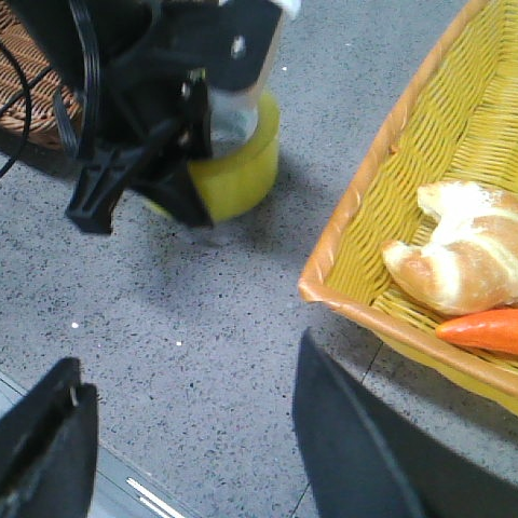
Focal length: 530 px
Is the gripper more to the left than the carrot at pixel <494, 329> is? Yep
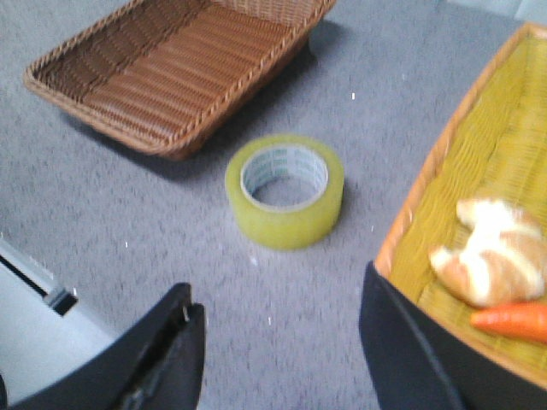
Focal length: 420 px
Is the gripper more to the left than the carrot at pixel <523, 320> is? Yep
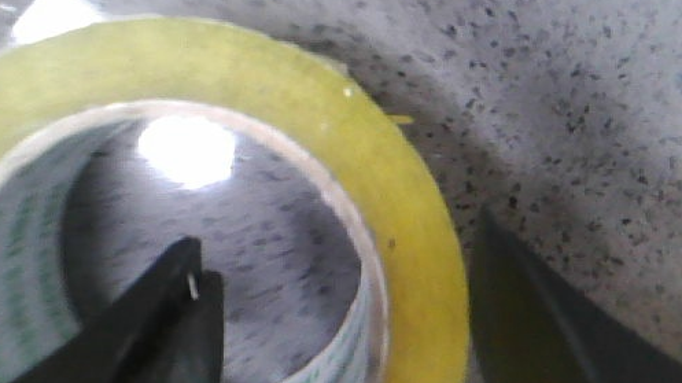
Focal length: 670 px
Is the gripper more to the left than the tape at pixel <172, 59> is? Nope
